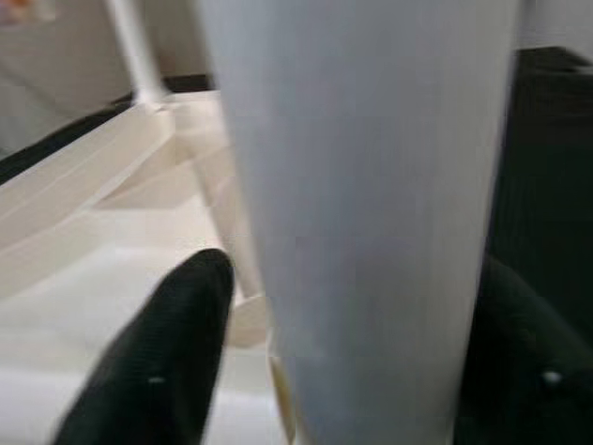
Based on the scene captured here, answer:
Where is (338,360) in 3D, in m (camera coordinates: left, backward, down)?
(-0.007, -0.061, 0.022)

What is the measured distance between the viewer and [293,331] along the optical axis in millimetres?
63

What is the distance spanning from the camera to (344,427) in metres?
0.068

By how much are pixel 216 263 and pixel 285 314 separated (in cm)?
3.2

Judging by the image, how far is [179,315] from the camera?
0.068 meters

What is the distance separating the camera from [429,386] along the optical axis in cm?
6.3

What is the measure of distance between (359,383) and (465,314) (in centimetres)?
2.0

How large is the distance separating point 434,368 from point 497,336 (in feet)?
0.037

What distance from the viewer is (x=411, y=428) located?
6.7 cm

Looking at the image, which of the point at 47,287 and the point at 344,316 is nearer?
the point at 344,316

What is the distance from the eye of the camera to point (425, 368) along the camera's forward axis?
0.061 meters

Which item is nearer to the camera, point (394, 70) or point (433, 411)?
point (394, 70)

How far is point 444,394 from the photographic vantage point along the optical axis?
66mm

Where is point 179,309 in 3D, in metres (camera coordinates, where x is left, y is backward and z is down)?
(0.021, -0.070, 0.016)

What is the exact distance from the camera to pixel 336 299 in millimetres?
56

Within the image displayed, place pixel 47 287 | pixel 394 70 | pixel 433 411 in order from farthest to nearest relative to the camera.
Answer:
pixel 47 287 > pixel 433 411 > pixel 394 70
